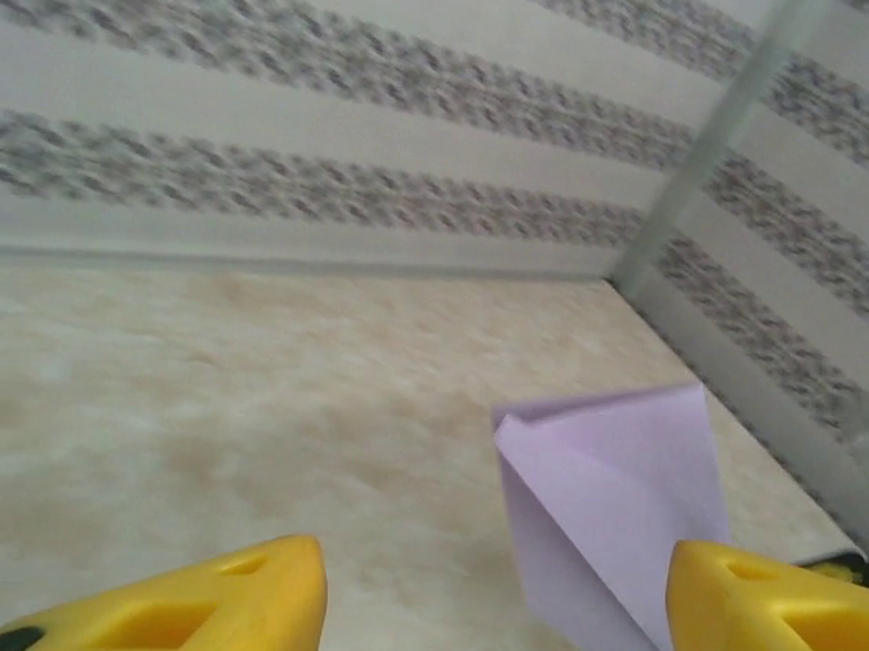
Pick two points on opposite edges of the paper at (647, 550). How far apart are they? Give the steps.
Actual span ≈ 8.9 cm
Opposite edges: (520, 573), (728, 537)
Span in the image = √((728 - 520)² + (573 - 537)²) = 211 px
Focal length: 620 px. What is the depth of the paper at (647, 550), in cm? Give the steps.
Depth = focal length · actual span / span in the image = 620 · 8.9 / 211 = 26.2 cm
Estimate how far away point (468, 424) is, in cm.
55.8
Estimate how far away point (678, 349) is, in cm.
92.0
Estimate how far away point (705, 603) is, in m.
0.080
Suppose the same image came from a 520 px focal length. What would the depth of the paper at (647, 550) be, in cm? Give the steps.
Depth = focal length · actual span / span in the image = 520 · 8.9 / 211 = 21.9 cm
